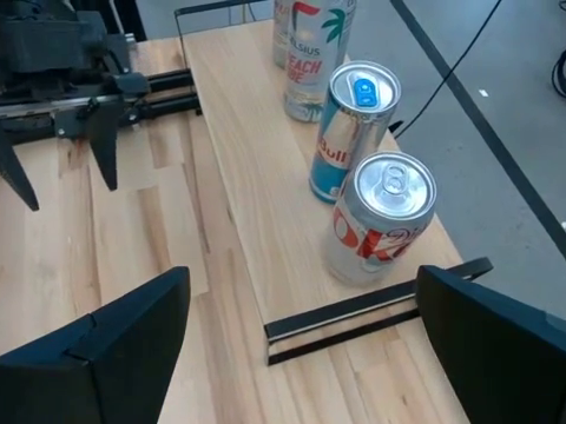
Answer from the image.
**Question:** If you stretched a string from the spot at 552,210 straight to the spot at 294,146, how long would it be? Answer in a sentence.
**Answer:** The distance is about 152.7 centimeters.

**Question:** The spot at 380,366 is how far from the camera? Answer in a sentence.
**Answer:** Its depth is about 45.6 centimeters.

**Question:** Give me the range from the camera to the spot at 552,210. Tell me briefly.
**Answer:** Roughly 152.8 centimeters.

